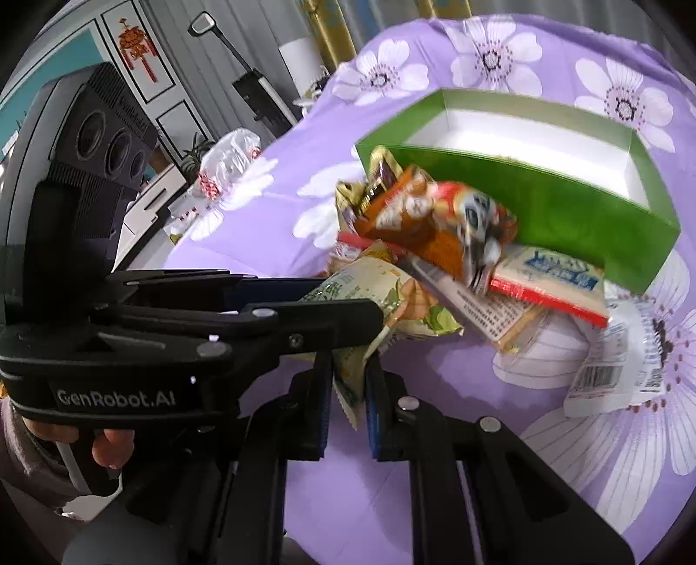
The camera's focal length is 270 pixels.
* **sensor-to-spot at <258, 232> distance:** 11.6 inches
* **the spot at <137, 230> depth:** 58.1 inches
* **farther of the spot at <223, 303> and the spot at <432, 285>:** The spot at <432, 285>
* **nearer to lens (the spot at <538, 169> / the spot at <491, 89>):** The spot at <538, 169>
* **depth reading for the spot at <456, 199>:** 5.0 inches
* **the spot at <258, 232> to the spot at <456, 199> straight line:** 9.1 inches
